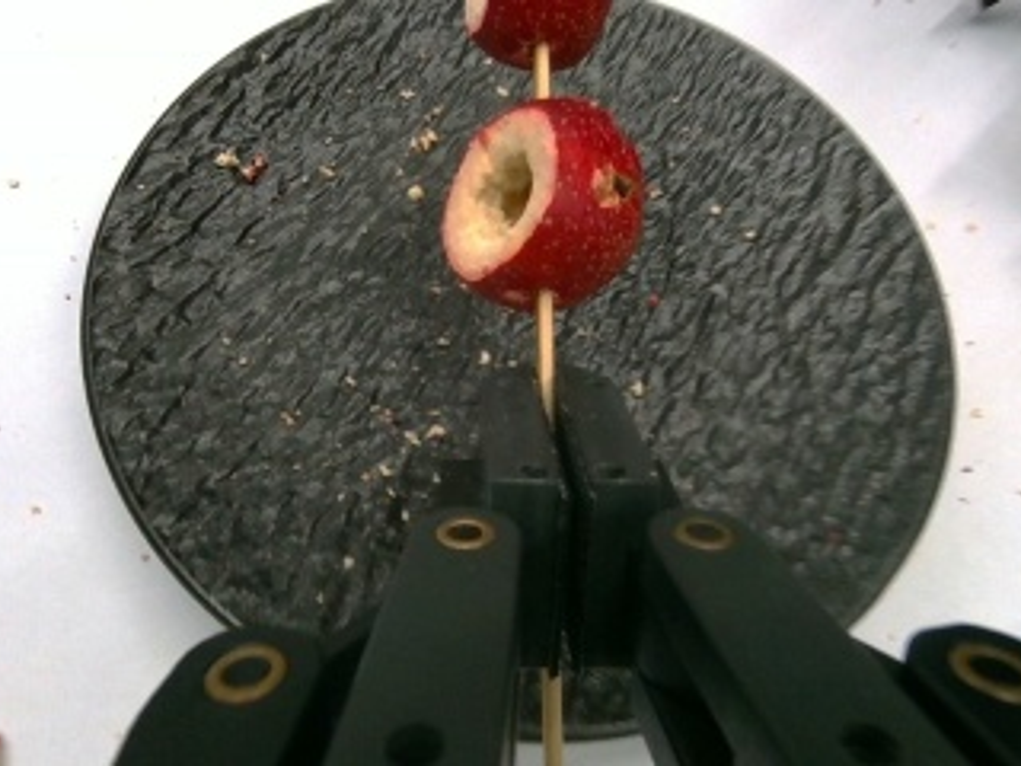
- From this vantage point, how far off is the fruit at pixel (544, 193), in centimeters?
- 8.8 cm from the camera.
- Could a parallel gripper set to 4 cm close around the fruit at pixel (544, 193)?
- Yes
